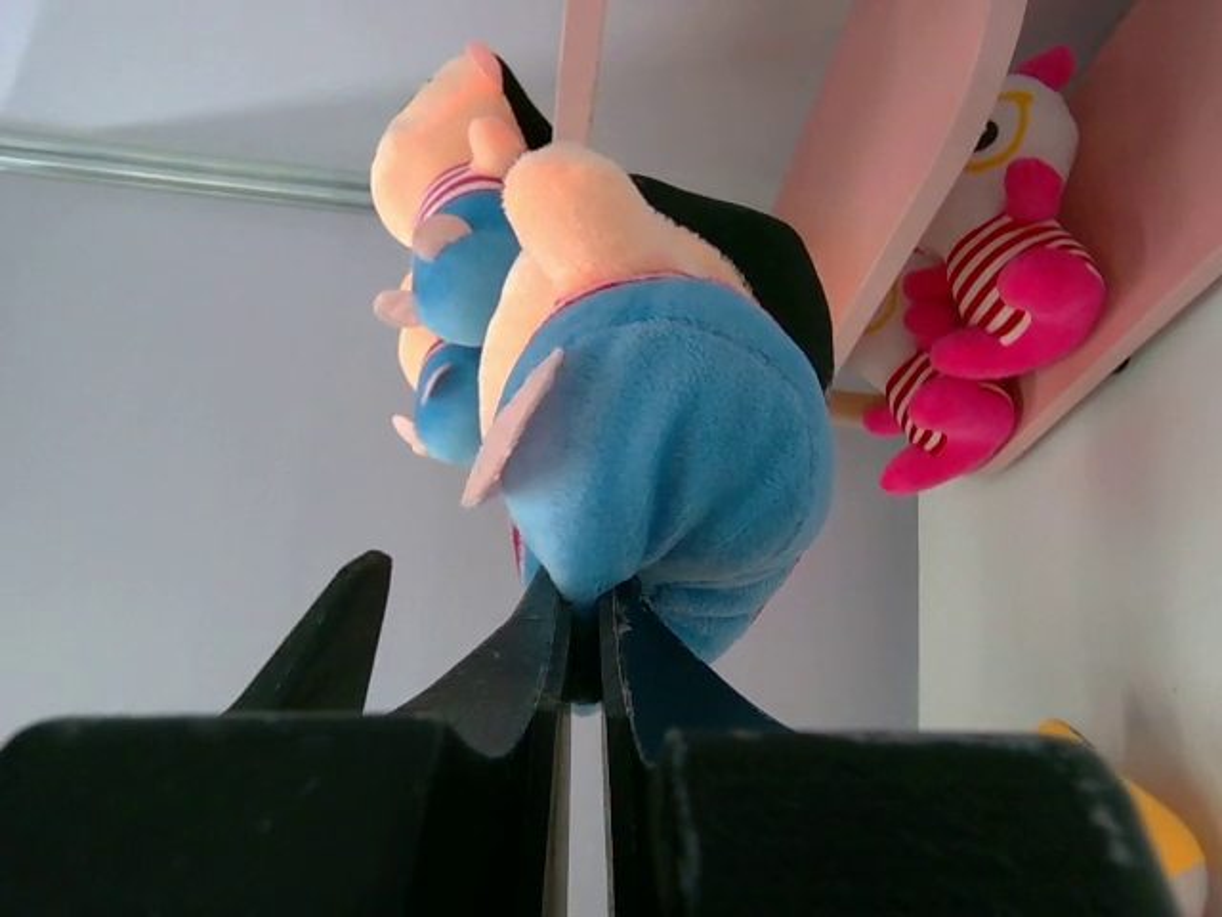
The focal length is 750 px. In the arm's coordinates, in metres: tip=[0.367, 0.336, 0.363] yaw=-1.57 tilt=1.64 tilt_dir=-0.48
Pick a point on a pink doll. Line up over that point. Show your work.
Pink doll: pixel (1024, 304)
Where the gripper would land: (733, 585)
Offset right in the image ≈ 0.038 m
Offset up in the image ≈ 0.294 m
Image right, in the arm's axes = (cos(yaw), sin(yaw)) = (cos(-1.57), sin(-1.57)) = (0.001, -1.000)
Image up, in the arm's axes = (-sin(yaw), cos(yaw)) = (1.000, 0.001)
Move = offset right × image right + offset up × image up = 0.038 × (0.001, -1.000) + 0.294 × (1.000, 0.001) = (0.294, -0.038) m
Goal = tip + move = (0.367, 0.336) + (0.294, -0.038) = (0.661, 0.298) m
Distance to move = √(0.294² + (-0.038)²) = 0.296 m
Lined up to begin with (within 0.02 m)? 0.296 ≥ 0.02, so no
